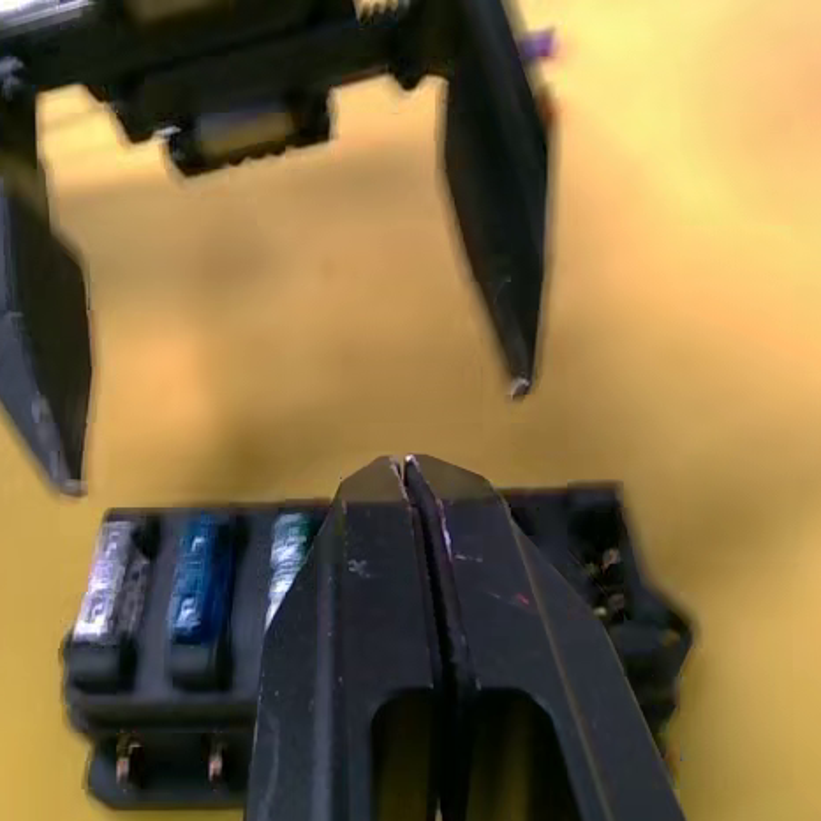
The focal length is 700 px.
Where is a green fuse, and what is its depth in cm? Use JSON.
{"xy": [293, 527], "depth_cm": 12.4}
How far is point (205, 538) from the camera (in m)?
0.12
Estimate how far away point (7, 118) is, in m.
0.13
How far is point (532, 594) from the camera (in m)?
0.07
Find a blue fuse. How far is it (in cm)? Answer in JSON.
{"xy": [203, 576], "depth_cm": 11.7}
